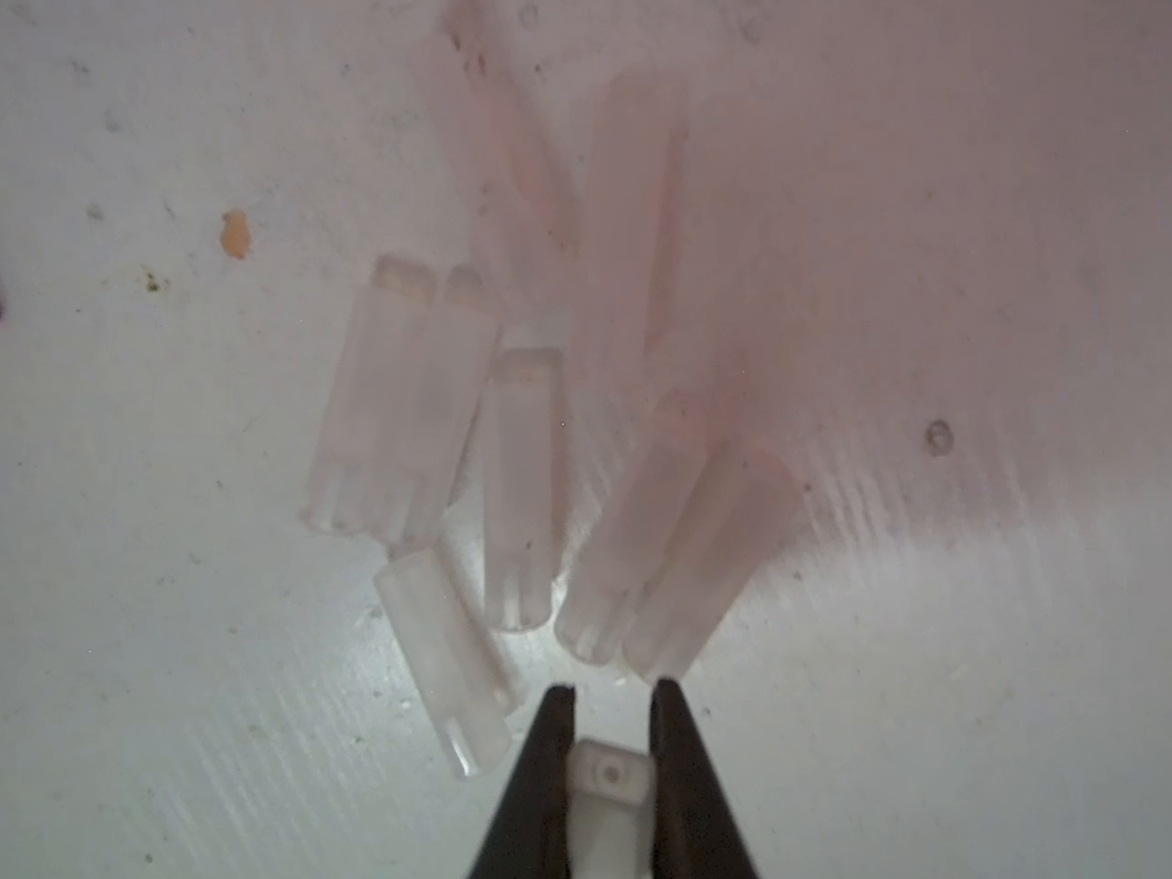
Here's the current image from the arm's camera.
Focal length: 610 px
How long is the translucent protective cap @ [444, 644], as best you can tell? Tell me briefly.
close to 49 millimetres
Depth estimate for the translucent protective cap @ [444, 644], please. Answer in a sentence.
It's about 128 millimetres away.
